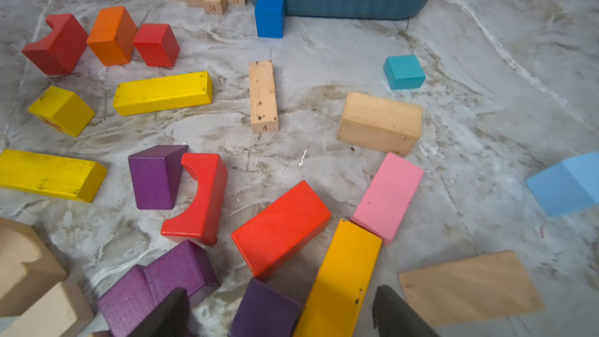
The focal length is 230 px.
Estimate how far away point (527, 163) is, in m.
0.19
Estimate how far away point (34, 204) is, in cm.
19.3
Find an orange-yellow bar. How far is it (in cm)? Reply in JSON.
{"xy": [335, 291], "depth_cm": 14.2}
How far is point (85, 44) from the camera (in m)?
0.28
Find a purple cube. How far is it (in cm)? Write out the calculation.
Pixel: (264, 319)
Edge pixels: (238, 309), (292, 335)
Span in pixels = √((292 − 238)² + (335 − 309)²) = 60 px
Actual span ≈ 3.1 cm
Depth = focal length × actual span / span in pixels = 230 × 3.1 / 60 = 11.9 cm
